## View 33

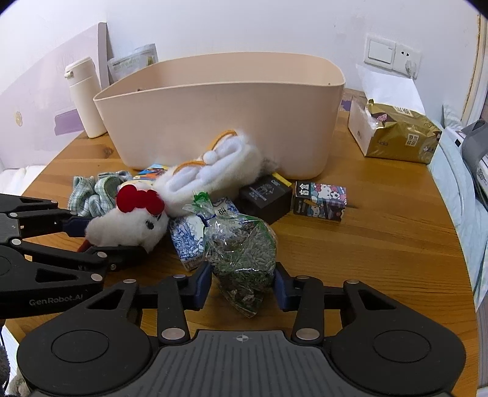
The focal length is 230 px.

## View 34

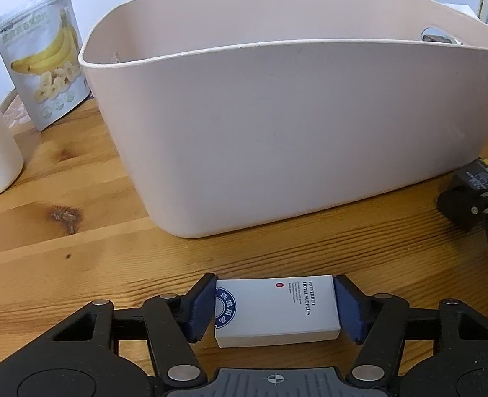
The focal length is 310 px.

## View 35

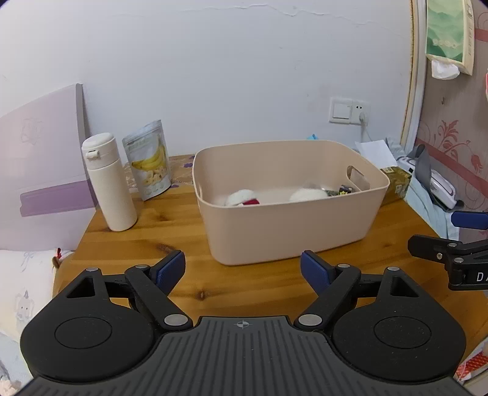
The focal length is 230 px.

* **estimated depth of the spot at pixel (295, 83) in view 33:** 157 mm
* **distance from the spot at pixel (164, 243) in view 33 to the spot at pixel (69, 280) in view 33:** 118 mm
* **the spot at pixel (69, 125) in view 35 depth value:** 486 mm
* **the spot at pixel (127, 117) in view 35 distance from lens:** 582 mm
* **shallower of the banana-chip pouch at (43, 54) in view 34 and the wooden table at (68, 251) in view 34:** The wooden table
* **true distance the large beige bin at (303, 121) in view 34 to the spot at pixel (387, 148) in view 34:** 60 mm
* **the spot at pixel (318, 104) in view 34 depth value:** 122 mm
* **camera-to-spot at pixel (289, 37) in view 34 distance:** 288 mm
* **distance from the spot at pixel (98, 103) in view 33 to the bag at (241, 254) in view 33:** 231 mm
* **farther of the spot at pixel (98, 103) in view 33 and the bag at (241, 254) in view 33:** The spot at pixel (98, 103) in view 33
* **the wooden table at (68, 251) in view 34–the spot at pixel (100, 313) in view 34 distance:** 129 mm
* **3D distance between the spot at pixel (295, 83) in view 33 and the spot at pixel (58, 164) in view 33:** 463 mm
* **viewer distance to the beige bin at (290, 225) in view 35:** 277 mm
